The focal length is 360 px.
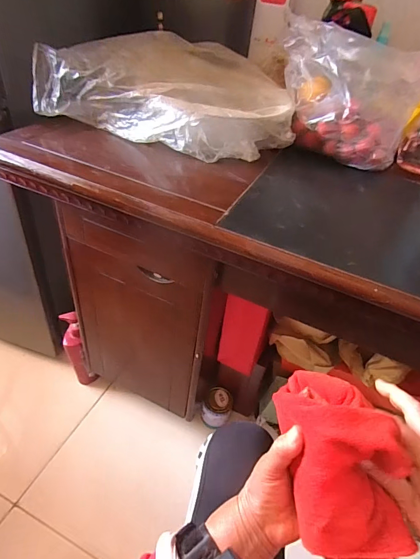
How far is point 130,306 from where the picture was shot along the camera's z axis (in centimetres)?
78.4

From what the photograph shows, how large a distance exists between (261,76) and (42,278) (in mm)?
713

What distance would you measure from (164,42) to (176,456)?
0.981 meters

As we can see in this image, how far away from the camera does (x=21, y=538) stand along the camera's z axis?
0.839 metres

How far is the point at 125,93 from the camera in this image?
1.996 feet

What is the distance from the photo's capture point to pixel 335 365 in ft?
2.721

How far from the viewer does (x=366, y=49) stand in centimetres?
61.0

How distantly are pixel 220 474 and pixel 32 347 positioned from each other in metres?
1.833

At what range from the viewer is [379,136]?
630 millimetres

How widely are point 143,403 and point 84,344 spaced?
236mm

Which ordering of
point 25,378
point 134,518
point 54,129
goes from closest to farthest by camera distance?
point 54,129
point 134,518
point 25,378

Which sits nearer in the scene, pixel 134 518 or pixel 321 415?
pixel 321 415

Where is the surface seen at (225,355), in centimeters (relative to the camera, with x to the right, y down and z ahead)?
(3.8, 18.8, 87.9)

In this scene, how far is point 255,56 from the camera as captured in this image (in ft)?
2.919

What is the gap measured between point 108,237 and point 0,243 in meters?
1.122

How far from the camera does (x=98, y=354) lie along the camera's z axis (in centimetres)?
97.4

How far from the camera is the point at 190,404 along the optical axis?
896 millimetres

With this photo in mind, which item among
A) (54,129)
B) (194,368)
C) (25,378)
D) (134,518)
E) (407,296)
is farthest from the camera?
(25,378)

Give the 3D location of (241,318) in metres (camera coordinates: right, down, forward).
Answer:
(0.071, 0.087, 0.793)

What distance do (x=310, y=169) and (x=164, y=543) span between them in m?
0.640

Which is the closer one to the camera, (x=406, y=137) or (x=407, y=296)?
(x=407, y=296)

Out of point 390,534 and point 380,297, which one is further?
point 380,297

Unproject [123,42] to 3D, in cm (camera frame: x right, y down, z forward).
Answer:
(-16.4, -44.8, 67.2)
